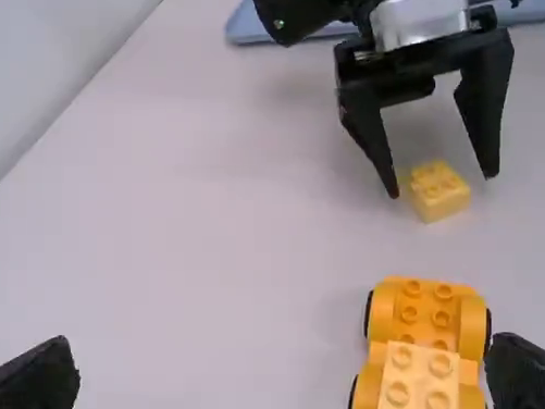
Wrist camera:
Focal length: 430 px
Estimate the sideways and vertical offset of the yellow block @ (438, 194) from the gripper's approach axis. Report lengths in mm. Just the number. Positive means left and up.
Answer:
[-103, -43]
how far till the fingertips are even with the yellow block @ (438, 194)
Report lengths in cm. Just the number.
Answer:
18.1
